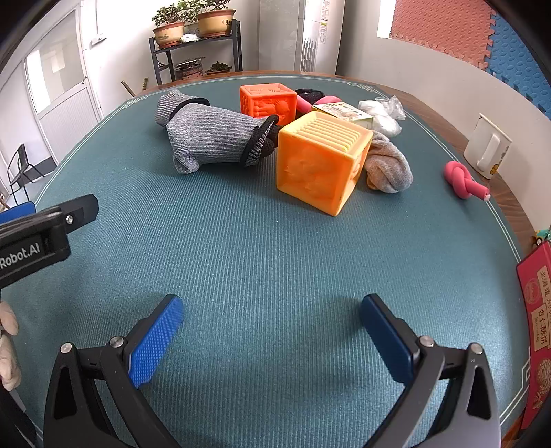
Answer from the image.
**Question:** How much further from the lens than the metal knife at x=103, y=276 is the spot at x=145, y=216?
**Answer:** I can't answer that: there isn't a metal knife in the photo.

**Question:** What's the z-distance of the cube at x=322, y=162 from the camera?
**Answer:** Seen from the camera, the cube at x=322, y=162 lies at a depth of 12.8 cm.

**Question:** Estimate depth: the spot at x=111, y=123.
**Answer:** The distance from the camera to the spot at x=111, y=123 is 33.5 cm.

